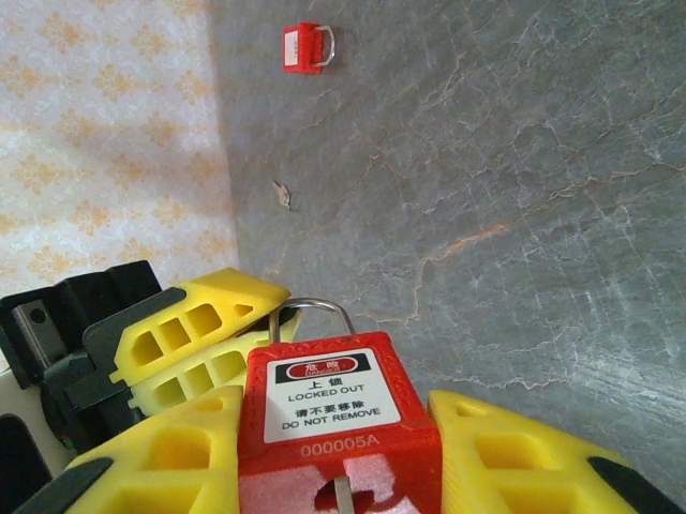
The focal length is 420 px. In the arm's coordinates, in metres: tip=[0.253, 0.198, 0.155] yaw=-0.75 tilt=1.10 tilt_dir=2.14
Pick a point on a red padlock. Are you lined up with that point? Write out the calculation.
Red padlock: pixel (334, 402)
Going straight down, the gripper lands at: (674, 308)
Gap right in the image ≈ 0.007 m, after correcting for the viewing angle (in raw pixels, the point is left of the landing spot)
Gap up in the image ≈ 0.008 m, after correcting for the viewing angle (in raw pixels, the point is below the landing spot)
Image right, in the arm's axes = (cos(yaw), sin(yaw)) = (cos(-0.75), sin(-0.75)) = (0.732, -0.682)
Image up, in the arm's axes = (-sin(yaw), cos(yaw)) = (0.682, 0.732)
Move = gap right * image right + gap up * image up = 0.007 * (0.732, -0.682) + 0.008 * (0.682, 0.732) = (0.011, 0.001) m
New position = tip + move = (0.253, 0.198) + (0.011, 0.001) = (0.264, 0.199) m
Distance to move = sqrt(0.011^2 + 0.001^2) = 0.011 m
Lined up (within 0.02 m)? 0.011 < 0.02, so yes
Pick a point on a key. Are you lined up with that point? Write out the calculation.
Key: pixel (281, 193)
Going straight down, the gripper lands at: (674, 308)
Gap right in the image ≈ -0.406 m
Gap up in the image ≈ 0.014 m
Image right, in the arm's axes = (cos(yaw), sin(yaw)) = (cos(-0.75), sin(-0.75)) = (0.732, -0.682)
Image up, in the arm's axes = (-sin(yaw), cos(yaw)) = (0.682, 0.732)
Move = gap right * image right + gap up * image up = -0.406 * (0.732, -0.682) + 0.014 * (0.682, 0.732) = (-0.288, 0.287) m
New position = tip + move = (0.253, 0.198) + (-0.288, 0.287) = (-0.035, 0.485) m
Distance to move = sqrt((-0.288)^2 + 0.287^2) = 0.407 m
Lined up (within 0.02 m)? 0.407 >= 0.02, so no
